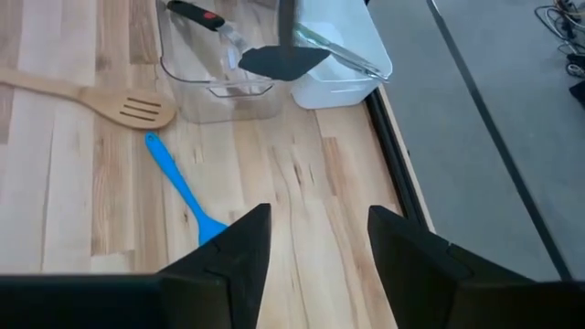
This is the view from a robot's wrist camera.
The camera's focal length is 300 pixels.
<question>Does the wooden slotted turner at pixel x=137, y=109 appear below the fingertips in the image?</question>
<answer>nope</answer>
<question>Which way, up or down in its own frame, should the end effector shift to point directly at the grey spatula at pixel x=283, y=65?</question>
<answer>up</answer>
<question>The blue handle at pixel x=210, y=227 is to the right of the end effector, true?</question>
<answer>nope</answer>
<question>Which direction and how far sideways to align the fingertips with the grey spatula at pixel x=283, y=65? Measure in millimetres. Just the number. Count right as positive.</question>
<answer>-22</answer>
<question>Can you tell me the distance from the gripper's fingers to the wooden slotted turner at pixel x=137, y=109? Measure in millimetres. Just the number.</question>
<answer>375</answer>
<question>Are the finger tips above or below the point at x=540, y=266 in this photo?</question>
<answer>above</answer>
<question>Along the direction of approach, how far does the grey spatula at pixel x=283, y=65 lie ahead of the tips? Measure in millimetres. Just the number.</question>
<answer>279</answer>
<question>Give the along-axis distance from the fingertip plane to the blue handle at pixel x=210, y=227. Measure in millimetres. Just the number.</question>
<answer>219</answer>
